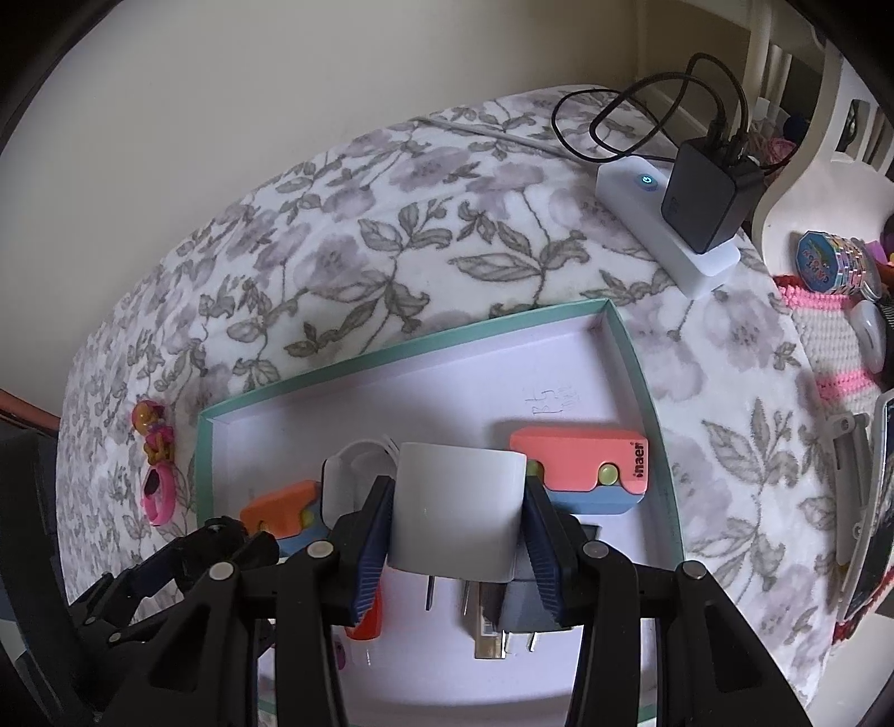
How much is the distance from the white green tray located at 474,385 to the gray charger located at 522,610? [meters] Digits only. 0.124
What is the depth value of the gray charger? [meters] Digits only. 0.125
